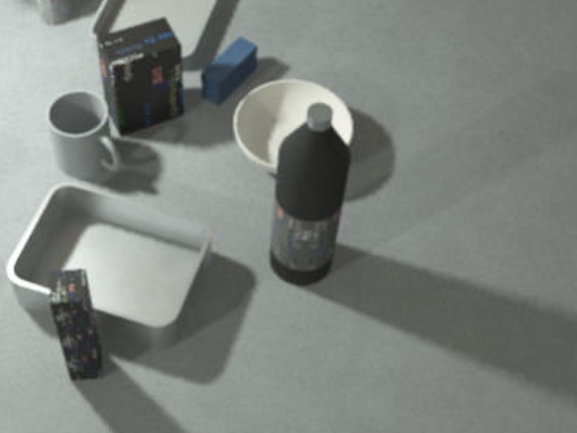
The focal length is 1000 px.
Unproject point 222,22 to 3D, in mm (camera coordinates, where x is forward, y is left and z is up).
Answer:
(1655, 111, 322)

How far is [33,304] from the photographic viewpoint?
1302 mm

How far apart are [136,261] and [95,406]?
0.220 metres

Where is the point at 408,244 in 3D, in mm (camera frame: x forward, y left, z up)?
(1421, -169, -39)

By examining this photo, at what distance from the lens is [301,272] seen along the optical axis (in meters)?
1.342

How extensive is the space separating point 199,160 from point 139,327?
12.75 inches

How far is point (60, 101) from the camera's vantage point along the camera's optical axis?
1421mm

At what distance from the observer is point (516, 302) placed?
137.7 cm

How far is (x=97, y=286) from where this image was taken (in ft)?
4.414

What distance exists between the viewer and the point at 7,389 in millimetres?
1253

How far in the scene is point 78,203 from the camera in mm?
1395

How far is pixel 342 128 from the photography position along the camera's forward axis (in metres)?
1.497

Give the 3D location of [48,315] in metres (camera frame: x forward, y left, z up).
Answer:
(1.316, 0.321, -0.132)

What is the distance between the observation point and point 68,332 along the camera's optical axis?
1.163 metres
